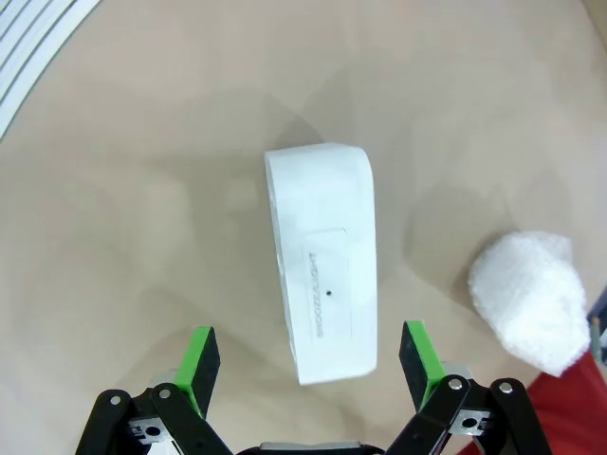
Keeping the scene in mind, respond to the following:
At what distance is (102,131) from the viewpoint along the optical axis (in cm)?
18.8

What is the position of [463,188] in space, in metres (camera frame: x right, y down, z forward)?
(0.126, -0.037, 0.252)

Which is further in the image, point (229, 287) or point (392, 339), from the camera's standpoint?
point (392, 339)

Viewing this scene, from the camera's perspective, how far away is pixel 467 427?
8.7 centimetres

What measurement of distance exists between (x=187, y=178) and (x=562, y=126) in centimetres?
33.8

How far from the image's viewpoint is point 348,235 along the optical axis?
0.163 meters

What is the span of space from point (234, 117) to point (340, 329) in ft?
0.462

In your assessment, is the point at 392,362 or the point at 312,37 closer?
the point at 312,37

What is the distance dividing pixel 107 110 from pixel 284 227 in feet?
0.461

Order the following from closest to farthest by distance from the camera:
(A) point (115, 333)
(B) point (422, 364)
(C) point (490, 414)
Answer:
1. (C) point (490, 414)
2. (B) point (422, 364)
3. (A) point (115, 333)

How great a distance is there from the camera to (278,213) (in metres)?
0.155

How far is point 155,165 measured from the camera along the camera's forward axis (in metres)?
0.202

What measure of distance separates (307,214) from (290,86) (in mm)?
98

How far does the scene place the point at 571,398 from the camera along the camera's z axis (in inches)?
14.81

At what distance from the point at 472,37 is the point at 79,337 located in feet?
1.273

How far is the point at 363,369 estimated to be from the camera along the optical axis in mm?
192

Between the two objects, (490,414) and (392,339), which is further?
(392,339)

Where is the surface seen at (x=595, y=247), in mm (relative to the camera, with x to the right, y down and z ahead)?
(362, 17, 319)

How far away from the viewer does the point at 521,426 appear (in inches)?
2.79

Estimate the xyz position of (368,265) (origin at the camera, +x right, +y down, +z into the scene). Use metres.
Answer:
(0.032, 0.016, 0.170)

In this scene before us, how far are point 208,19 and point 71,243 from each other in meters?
0.175

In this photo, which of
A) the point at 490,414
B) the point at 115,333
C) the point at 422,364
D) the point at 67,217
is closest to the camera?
the point at 490,414

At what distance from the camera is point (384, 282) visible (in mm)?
261
